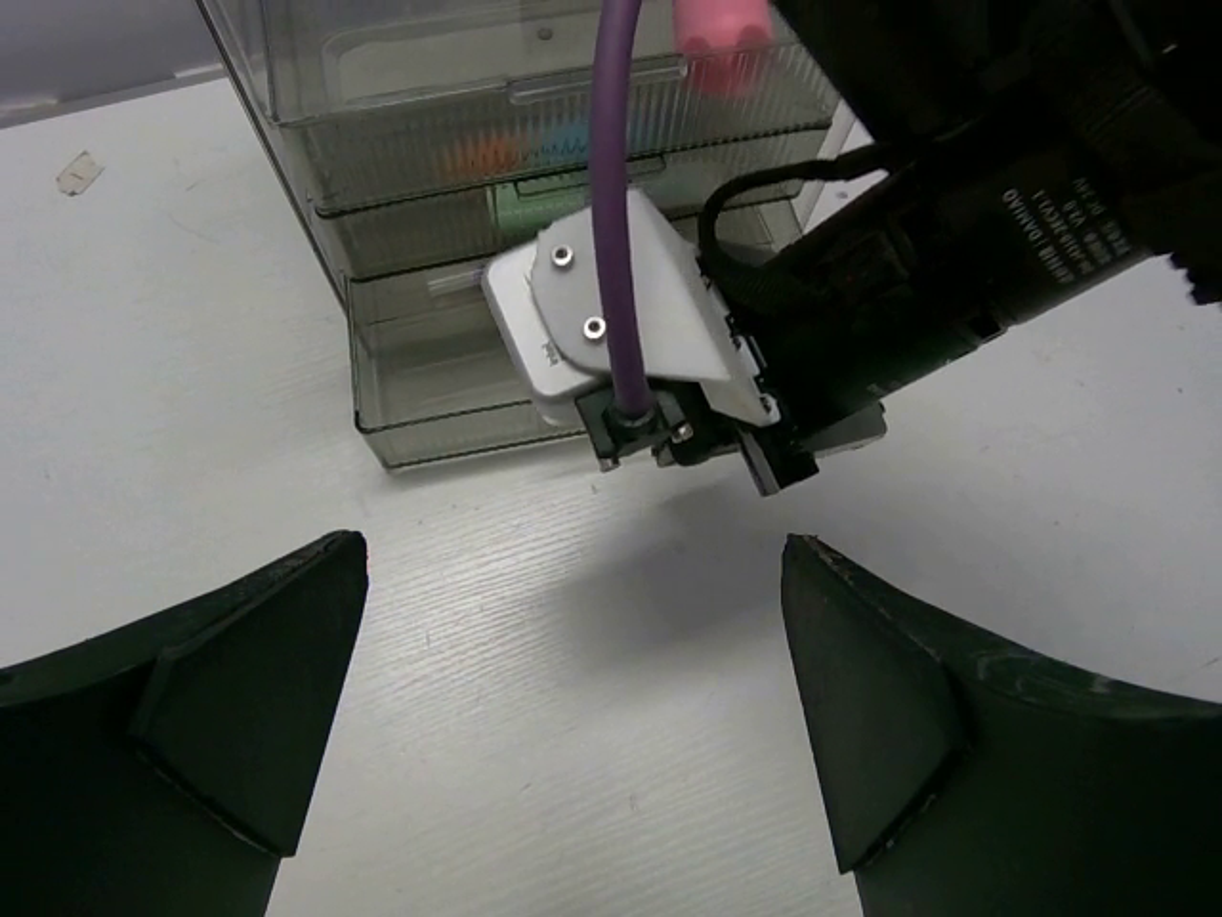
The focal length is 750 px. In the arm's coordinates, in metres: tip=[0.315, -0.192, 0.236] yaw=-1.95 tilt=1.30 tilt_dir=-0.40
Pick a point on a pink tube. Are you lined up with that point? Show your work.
Pink tube: at (715, 29)
Where the gripper would land, going straight down: (550, 690)
Gap right in the image ≈ 0.058 m
Gap up in the image ≈ 0.251 m
Image right, in the arm's axes = (cos(yaw), sin(yaw)) = (cos(-1.95), sin(-1.95)) = (-0.370, -0.929)
Image up, in the arm's axes = (-sin(yaw), cos(yaw)) = (0.929, -0.370)
Move = gap right × image right + gap up × image up = 0.058 × (-0.370, -0.929) + 0.251 × (0.929, -0.370) = (0.212, -0.147) m
Goal = tip + move = (0.315, -0.192) + (0.212, -0.147) = (0.527, -0.339) m
Length of the move = √(0.212² + (-0.147)²) = 0.258 m
Lined up (within 0.02 m)? 0.258 ≥ 0.02, so no
